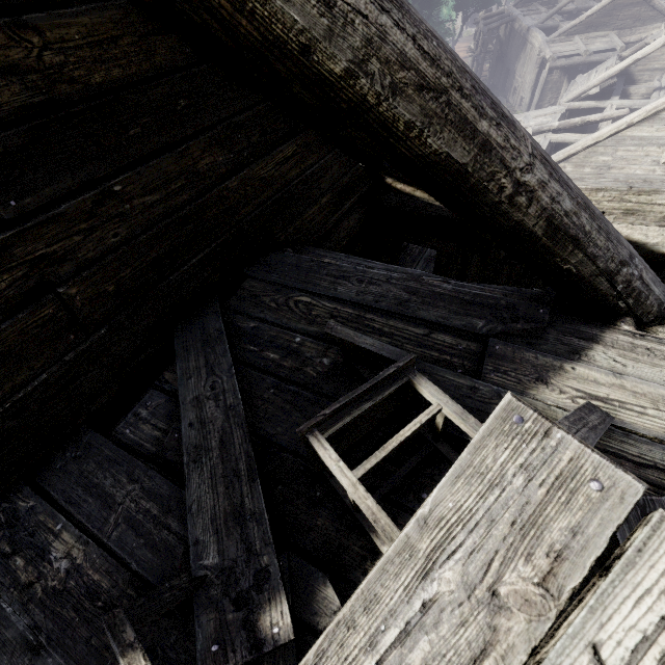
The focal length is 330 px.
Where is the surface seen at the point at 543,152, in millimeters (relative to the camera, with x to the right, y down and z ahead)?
(1017, -867, 1599)

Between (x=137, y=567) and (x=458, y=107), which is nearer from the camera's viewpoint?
(x=458, y=107)

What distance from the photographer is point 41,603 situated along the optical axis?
159cm

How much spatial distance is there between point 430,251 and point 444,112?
297 inches

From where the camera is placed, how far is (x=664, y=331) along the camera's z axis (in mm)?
2250

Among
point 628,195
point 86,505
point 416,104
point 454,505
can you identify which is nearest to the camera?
point 454,505

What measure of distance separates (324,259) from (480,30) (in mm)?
46673

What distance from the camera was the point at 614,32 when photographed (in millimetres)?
24031

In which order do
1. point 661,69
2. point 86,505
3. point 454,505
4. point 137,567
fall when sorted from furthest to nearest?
point 661,69 > point 86,505 > point 137,567 > point 454,505

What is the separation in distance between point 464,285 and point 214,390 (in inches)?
85.0

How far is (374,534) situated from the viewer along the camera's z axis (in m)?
1.51

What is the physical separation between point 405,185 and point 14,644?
5.43 meters

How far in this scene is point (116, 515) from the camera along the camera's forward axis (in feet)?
5.77

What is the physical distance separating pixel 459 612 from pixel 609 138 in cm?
1806

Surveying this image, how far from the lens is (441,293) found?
2.47m

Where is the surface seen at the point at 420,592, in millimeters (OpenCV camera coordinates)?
(237, 703, 898)

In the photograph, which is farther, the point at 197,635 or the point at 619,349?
the point at 619,349

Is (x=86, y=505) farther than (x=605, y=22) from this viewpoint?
No

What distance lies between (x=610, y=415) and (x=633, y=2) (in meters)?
36.6

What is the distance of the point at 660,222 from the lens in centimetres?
366

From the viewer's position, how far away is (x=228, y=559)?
1458 millimetres

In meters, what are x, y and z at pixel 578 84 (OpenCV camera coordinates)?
(15.49, -15.62, 20.95)

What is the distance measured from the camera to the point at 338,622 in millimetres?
946
